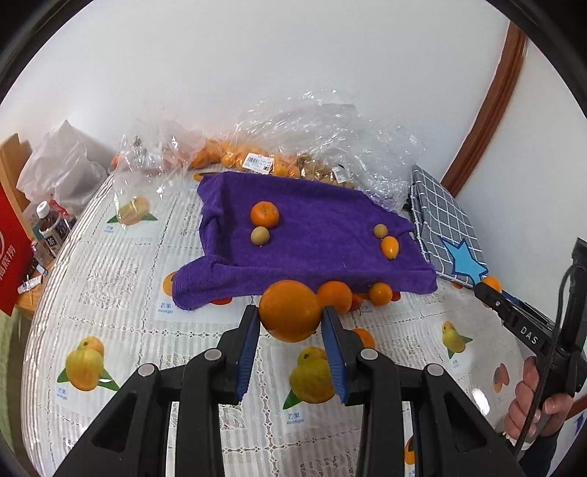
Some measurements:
Checking: how far is the point at (116,186) from my camera right now in inches? Answer: Approximately 10.3 inches.
Checking: how far is the point at (265,230) from my camera right now in inches? Answer: Approximately 11.8 inches.
Checking: how far is the point at (327,227) from my camera right now in inches? Answer: Approximately 14.6 inches.
